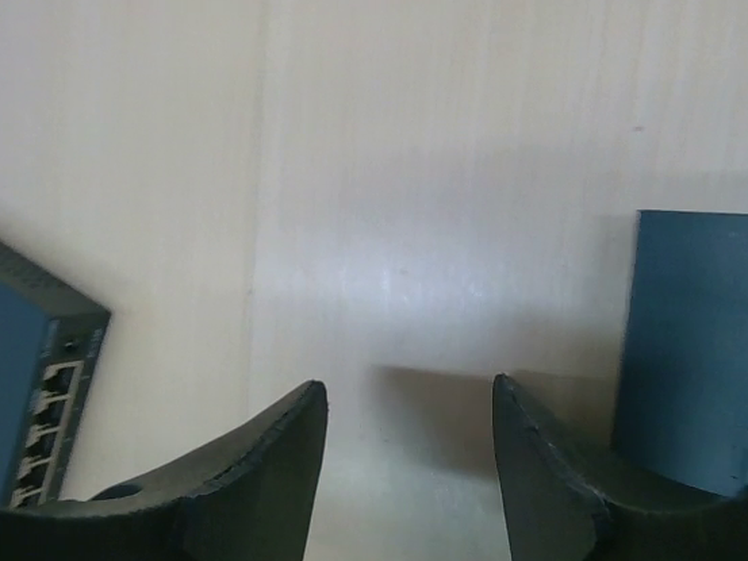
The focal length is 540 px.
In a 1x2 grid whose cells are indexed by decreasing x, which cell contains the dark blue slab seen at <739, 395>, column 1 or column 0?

column 0

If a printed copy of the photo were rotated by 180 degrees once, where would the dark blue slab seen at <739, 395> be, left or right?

left

